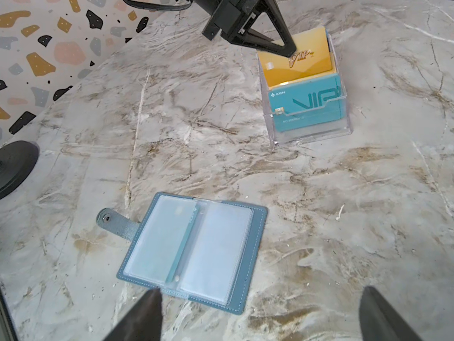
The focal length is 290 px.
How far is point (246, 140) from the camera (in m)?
0.397
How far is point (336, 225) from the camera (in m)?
0.296
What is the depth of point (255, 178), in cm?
35.7
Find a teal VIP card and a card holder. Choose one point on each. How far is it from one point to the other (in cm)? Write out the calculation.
Teal VIP card: at (309, 104), depth ≈ 36.1 cm
Card holder: at (195, 254), depth ≈ 30.6 cm
Difference in the image plane ≈ 20.5 cm
Depth difference = 36.1 - 30.6 = 5.5 cm
Distance = √(difference in the image plane² + depth difference²) = √(20.5² + 5.5²) = 21.2 cm
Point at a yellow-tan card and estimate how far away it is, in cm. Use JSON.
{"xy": [302, 67], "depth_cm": 36.6}
